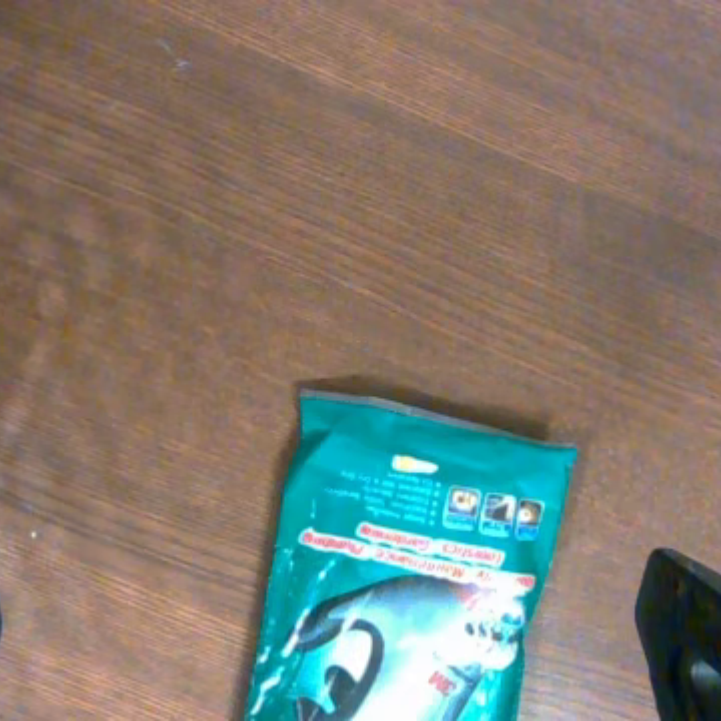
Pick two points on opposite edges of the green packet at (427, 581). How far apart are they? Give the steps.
Real size ≈ 12.9 cm
Edge pixels: (275, 552), (536, 603)
Size in pixels = sqrt((536 - 275)^2 + (603 - 552)^2) = 266 px
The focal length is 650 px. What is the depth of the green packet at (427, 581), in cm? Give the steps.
Distance from the camera = focal length * real size / size in pixels = 650 * 12.9 / 266 = 31.5 cm
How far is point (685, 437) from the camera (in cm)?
34.6
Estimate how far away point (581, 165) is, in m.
0.357
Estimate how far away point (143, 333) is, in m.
0.337
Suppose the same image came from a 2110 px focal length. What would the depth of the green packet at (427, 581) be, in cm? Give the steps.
Distance from the camera = focal length * real size / size in pixels = 2110 * 12.9 / 266 = 102.3 cm
